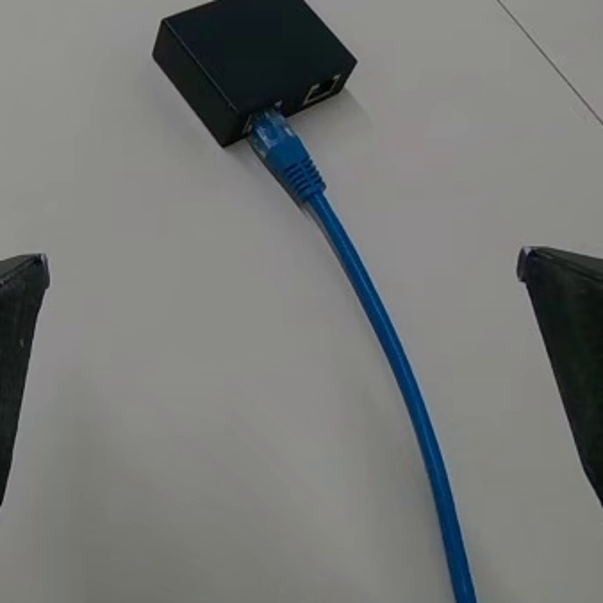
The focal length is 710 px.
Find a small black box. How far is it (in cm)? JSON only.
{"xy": [247, 54], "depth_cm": 22.1}
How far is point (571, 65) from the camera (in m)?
0.314
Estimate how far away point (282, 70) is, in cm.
22.2
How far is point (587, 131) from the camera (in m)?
0.293
